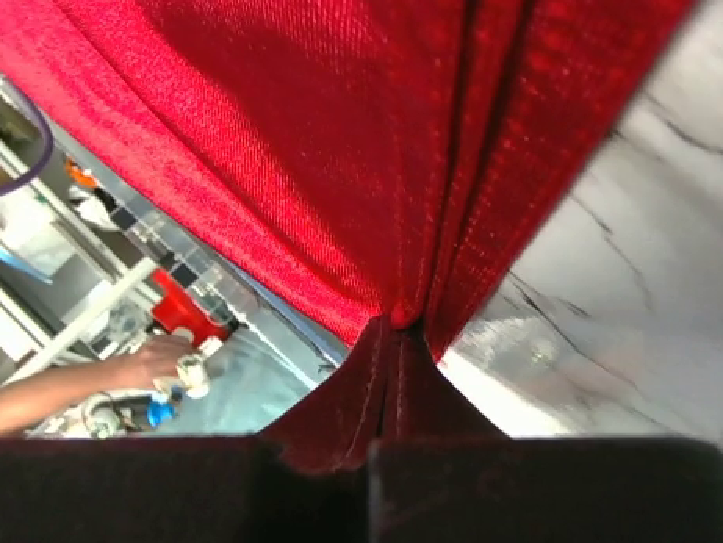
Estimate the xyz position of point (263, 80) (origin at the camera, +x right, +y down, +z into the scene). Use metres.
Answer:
(-0.015, -0.029, 0.095)

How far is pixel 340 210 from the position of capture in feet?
0.378

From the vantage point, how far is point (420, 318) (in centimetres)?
12.2

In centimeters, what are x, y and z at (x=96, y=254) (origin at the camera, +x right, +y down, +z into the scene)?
(-88.5, -6.0, 214.8)

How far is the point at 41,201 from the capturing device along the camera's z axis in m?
2.168

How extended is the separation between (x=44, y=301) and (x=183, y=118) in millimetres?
2383

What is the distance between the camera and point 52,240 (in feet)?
7.159

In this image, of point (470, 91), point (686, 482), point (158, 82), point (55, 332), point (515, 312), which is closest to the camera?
point (686, 482)

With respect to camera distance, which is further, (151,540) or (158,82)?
(158,82)

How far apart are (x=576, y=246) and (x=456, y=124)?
0.020m

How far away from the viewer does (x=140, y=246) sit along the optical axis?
943mm

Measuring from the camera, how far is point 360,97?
0.263 feet

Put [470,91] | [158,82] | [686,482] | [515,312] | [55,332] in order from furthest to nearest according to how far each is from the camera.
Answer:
[55,332] → [158,82] → [515,312] → [470,91] → [686,482]

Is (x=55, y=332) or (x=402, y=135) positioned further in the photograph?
(x=55, y=332)

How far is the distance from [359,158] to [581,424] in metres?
0.068

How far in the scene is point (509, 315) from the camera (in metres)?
0.100

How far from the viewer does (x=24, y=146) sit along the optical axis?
2.373 meters

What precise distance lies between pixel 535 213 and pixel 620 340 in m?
0.023

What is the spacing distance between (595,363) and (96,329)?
2.330 m

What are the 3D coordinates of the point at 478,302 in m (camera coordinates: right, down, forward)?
(0.020, 0.005, 0.102)

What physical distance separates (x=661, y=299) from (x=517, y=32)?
32mm

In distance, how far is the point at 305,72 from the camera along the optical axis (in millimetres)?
85

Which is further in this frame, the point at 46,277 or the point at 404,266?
the point at 46,277
